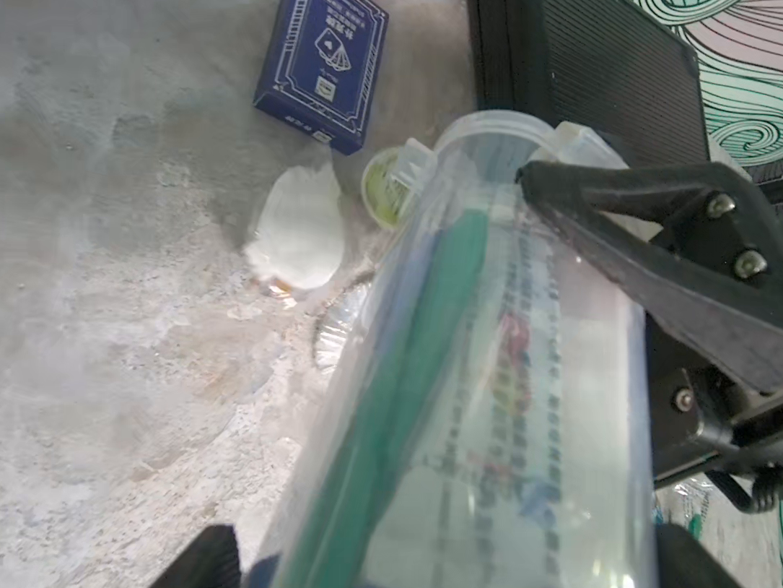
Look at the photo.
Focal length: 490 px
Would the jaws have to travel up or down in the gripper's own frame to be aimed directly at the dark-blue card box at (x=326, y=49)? up
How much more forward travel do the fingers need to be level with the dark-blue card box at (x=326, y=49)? approximately 0.231 meters
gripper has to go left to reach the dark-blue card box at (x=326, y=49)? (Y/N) Y
